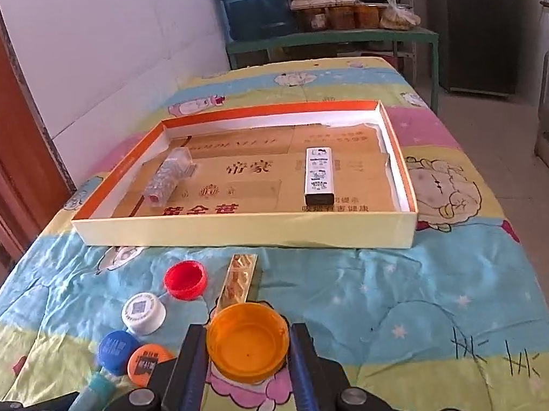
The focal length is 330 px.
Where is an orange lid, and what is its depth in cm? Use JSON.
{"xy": [248, 337], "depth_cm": 12.2}
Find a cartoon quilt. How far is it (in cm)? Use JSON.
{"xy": [442, 322], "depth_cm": 17.5}
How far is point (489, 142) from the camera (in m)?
1.246
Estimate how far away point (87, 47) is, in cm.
42.9
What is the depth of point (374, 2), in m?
1.630
